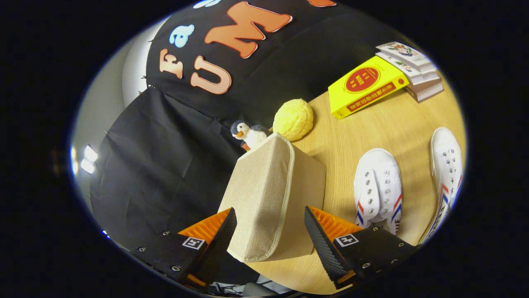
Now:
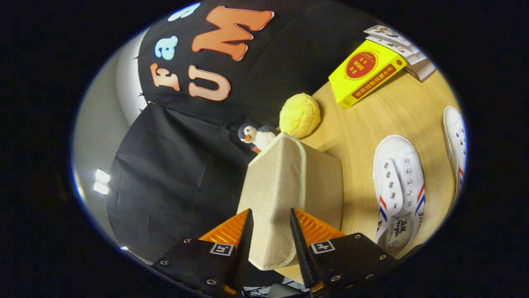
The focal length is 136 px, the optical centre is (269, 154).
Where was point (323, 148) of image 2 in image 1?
[311, 153]
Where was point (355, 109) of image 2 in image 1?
[347, 121]
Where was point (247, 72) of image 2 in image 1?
[251, 70]
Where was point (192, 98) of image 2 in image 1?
[192, 87]
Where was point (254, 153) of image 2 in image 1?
[243, 150]
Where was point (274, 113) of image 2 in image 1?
[269, 114]
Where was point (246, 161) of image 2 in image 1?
[234, 157]
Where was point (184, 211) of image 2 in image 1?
[165, 199]
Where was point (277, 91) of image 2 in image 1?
[276, 93]
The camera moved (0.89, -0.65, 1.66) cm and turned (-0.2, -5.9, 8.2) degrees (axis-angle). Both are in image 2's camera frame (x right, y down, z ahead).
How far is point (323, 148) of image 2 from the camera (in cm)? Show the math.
Same point in image 1: (311, 153)
Lens distortion: small
Corrected for the turn = (311, 153) rotated by (0.2, 5.9, -8.2) degrees = (326, 145)
Parallax in x = 326 - 323 = 3 px, too small to triangulate
Depth ≈ 37.0 cm
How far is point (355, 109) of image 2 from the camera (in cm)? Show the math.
Same point in image 1: (347, 121)
Lens distortion: too large to triangulate
Depth ≈ 28.4 cm
